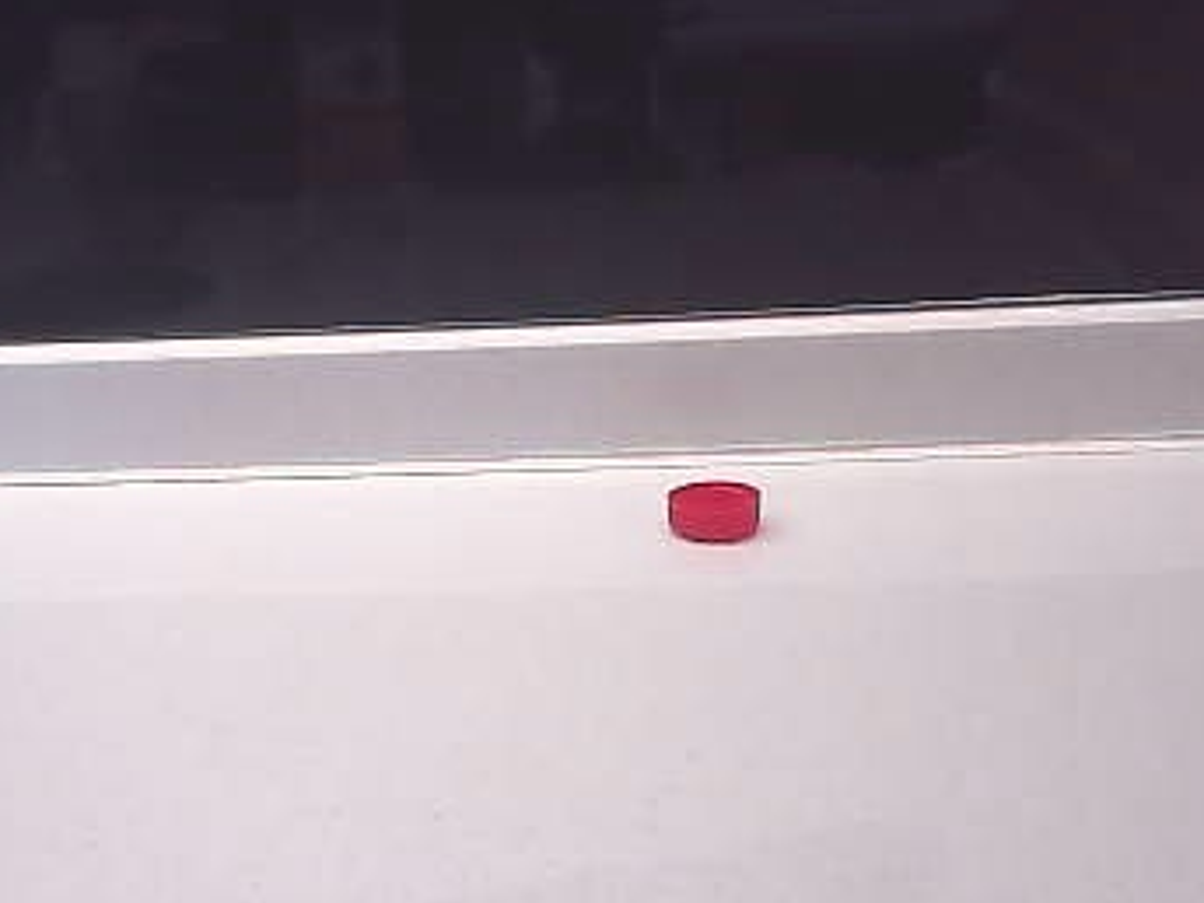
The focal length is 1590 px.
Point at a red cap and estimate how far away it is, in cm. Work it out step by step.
Pixel: (712, 509)
Edges: (670, 511), (757, 511)
Size in pixels = 757 - 670 = 87 px
Physical size ~ 3.1 cm
Distance = focal length * physical size / size in pixels = 1590 * 3.1 / 87 = 56.7 cm
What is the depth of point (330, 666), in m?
0.482
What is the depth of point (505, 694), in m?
0.457
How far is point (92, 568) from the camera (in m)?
0.570
